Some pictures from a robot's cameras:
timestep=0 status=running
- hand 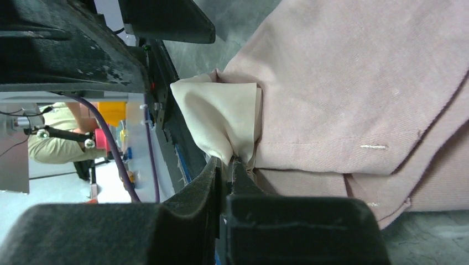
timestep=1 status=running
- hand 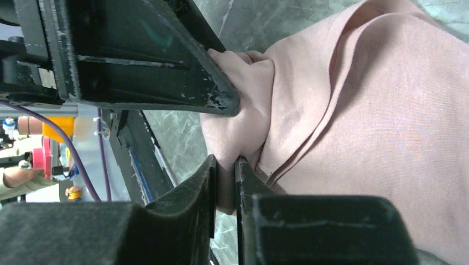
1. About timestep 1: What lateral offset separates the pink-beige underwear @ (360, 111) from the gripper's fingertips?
Right: 6 cm
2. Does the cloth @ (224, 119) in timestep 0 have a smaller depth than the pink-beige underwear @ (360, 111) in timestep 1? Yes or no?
No
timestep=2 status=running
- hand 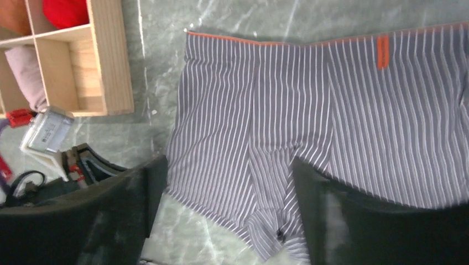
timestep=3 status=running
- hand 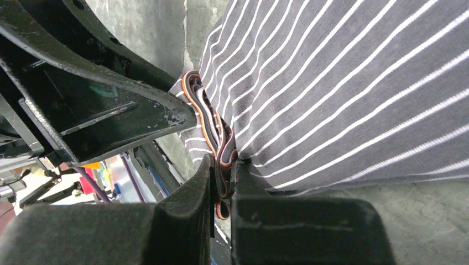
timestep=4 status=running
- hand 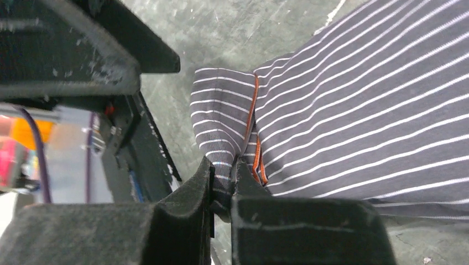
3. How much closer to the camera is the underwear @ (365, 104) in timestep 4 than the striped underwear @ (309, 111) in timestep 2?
16 cm
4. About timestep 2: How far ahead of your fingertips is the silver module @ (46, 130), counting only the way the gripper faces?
Approx. 7 cm
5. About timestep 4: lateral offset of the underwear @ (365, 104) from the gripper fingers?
Right: 6 cm
